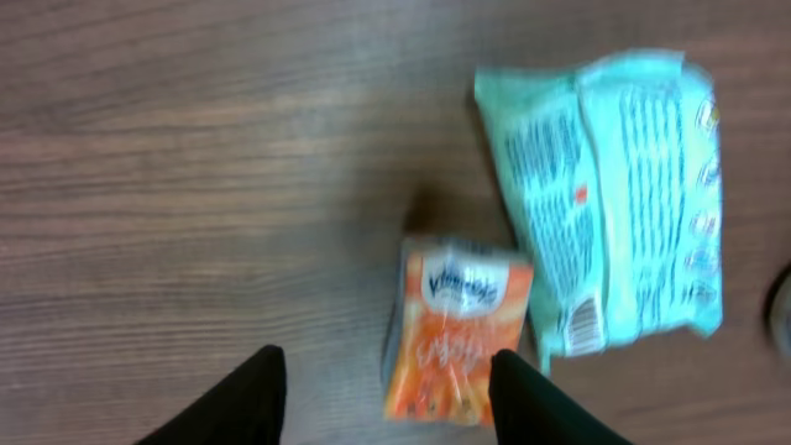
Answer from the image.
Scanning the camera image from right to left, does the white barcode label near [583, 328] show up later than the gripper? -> no
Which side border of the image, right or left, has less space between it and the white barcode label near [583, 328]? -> right
